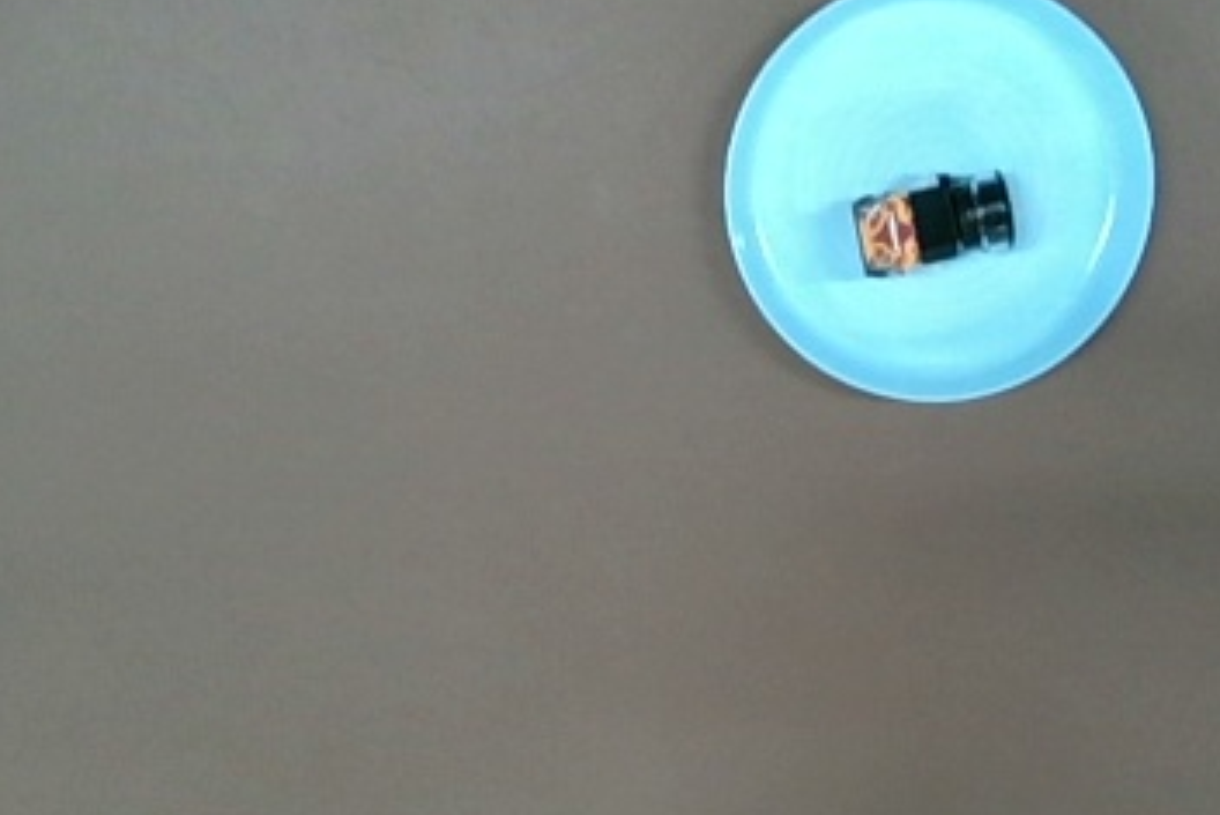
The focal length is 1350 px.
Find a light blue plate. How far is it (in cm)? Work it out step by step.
Pixel: (920, 78)
Edges: (726, 187), (1152, 187)
Span in the image = 1152 - 726 = 426 px
Actual span ~ 18.6 cm
Depth = focal length * actual span / span in the image = 1350 * 18.6 / 426 = 58.9 cm
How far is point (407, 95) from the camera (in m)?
0.61
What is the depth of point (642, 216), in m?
0.61
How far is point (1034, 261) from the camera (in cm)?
60.0
